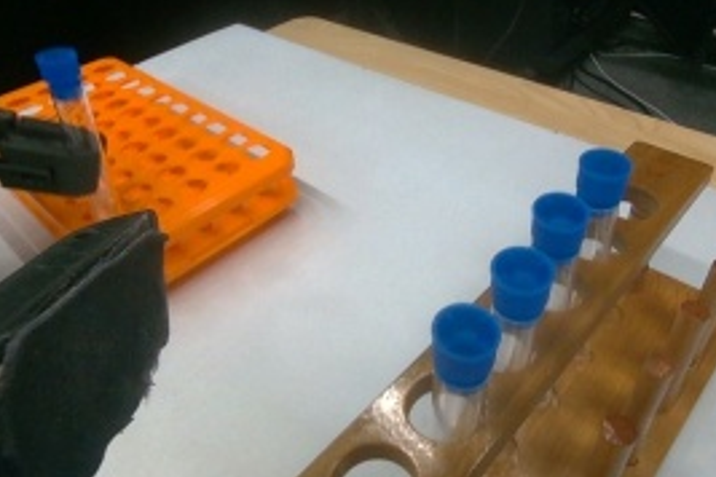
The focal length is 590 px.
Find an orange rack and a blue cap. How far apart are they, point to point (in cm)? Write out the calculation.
Orange rack: at (202, 170), depth ~ 34.1 cm
Blue cap: at (465, 328), depth ~ 14.1 cm
Offset across the image ~ 13.6 cm
Depth offset = 34.1 - 14.1 = 20.0 cm
Total distance = sqrt(offset across the image**2 + depth offset**2) = sqrt(13.6**2 + 20.0**2) = 24.2 cm
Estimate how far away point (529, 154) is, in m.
0.41
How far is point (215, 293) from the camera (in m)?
0.33
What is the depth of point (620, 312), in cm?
27.8
